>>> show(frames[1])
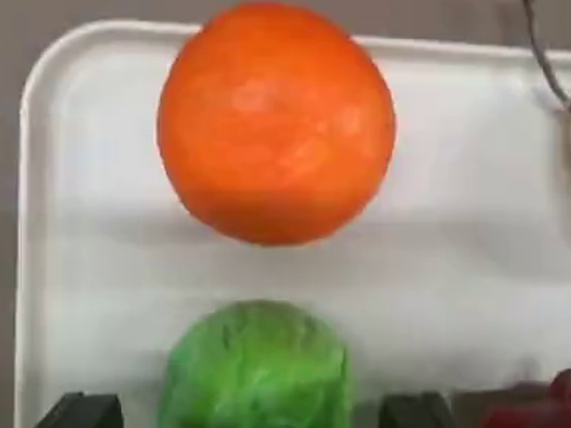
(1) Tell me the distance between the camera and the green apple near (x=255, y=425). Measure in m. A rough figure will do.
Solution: 0.17 metres
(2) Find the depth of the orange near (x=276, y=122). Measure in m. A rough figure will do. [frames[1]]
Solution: 0.16 metres
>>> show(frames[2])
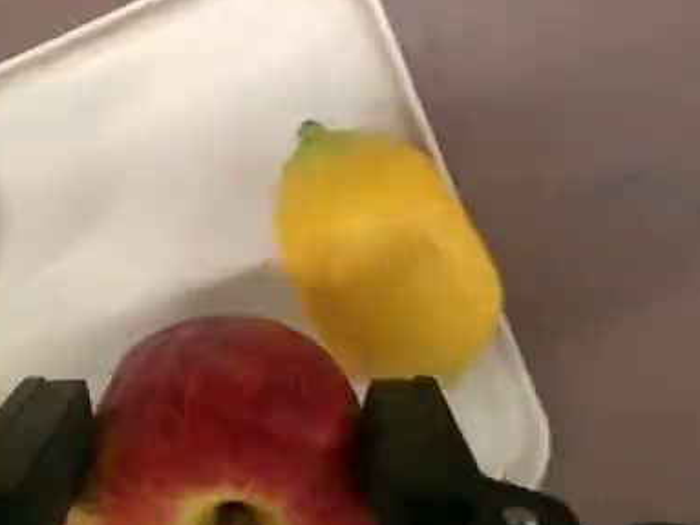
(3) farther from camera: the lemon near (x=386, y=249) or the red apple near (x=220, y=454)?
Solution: the lemon
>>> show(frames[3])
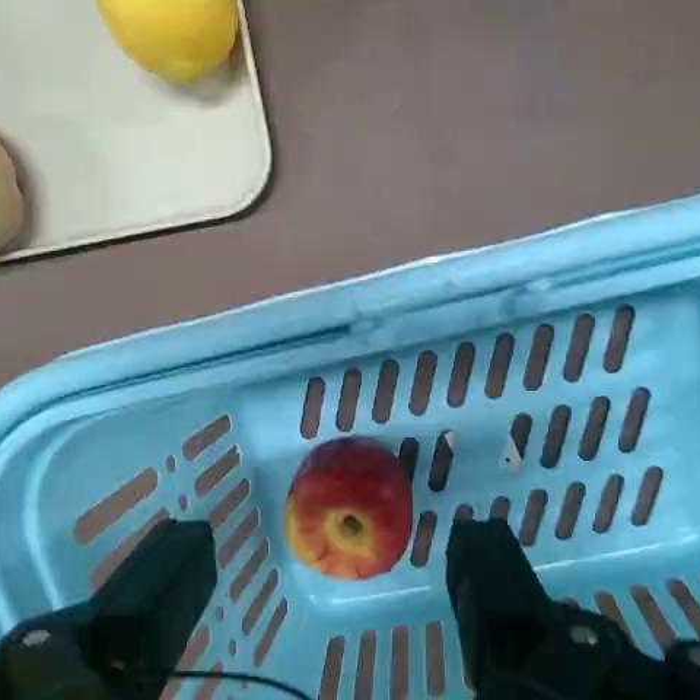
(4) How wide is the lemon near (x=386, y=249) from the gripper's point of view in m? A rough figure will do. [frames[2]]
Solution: 0.05 metres
